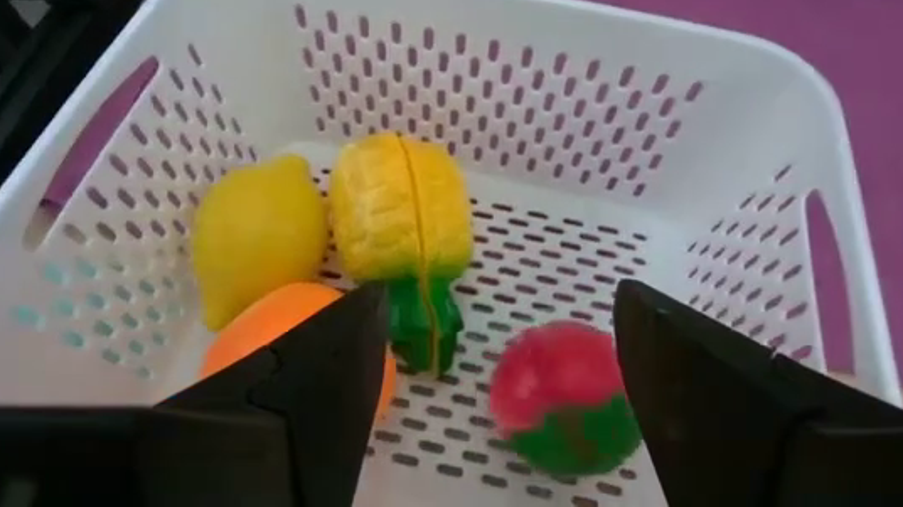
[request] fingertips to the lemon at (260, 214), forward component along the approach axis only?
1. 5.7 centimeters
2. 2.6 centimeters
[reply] 1
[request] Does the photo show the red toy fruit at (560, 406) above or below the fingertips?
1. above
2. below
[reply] 2
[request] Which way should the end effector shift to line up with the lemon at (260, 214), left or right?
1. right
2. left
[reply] 2
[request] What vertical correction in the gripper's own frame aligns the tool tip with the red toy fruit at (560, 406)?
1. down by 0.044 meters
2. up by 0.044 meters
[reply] 1
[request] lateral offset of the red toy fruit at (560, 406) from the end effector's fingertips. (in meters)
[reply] Right by 0.018 meters.
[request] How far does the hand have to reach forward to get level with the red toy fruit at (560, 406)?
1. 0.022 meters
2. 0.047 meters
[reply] 1
